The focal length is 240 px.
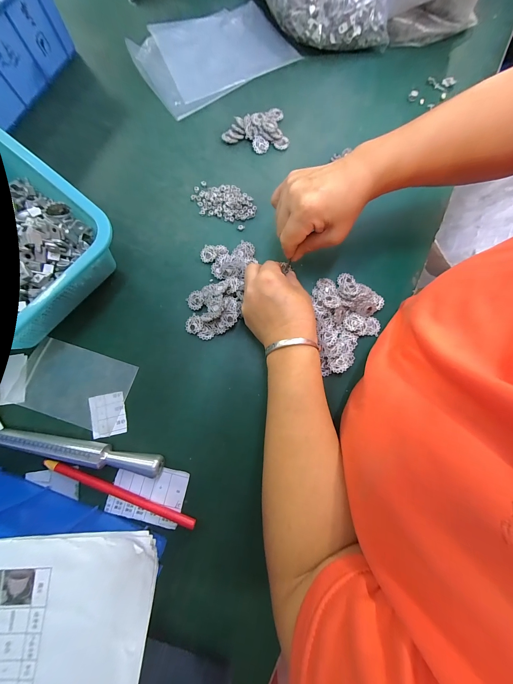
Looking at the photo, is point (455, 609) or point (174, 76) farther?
point (174, 76)

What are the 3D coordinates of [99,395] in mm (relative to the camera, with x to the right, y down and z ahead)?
(-178, 61, 277)

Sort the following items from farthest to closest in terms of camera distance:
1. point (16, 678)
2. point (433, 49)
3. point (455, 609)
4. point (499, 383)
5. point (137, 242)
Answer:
point (433, 49) → point (137, 242) → point (16, 678) → point (499, 383) → point (455, 609)

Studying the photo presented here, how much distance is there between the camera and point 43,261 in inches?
9.52

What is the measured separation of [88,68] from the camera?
38.4 cm

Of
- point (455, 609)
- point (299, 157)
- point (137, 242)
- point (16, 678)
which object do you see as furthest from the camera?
point (299, 157)

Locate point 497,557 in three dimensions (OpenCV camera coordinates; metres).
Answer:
(0.088, 0.078, 0.088)

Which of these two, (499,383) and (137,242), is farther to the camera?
(137,242)

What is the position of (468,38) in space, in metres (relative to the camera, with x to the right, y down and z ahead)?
(0.357, -0.511, 0.410)

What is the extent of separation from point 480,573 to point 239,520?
21.8 cm

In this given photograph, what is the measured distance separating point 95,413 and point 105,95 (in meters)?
0.475

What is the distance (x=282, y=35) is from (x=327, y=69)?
0.102m

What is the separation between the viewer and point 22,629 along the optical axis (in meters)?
0.155

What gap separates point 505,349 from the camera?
5.94 inches

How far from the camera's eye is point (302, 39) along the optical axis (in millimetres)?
388

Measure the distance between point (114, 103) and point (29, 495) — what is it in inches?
20.93

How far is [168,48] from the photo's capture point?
37.6cm

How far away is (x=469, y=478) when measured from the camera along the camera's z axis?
0.113 metres

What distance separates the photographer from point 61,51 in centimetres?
36.9

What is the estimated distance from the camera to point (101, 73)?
1.260 feet

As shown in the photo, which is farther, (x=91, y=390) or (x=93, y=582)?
(x=91, y=390)

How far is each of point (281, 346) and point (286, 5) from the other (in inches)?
20.71

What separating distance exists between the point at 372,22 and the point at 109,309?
56.8 cm
